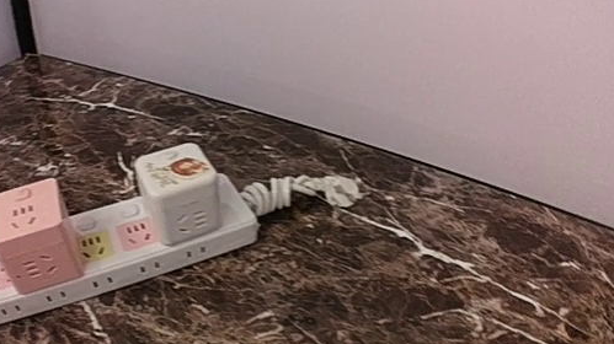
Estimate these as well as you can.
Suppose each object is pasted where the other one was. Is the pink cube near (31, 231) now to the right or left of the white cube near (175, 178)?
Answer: right
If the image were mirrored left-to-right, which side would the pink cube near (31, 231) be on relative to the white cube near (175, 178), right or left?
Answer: right
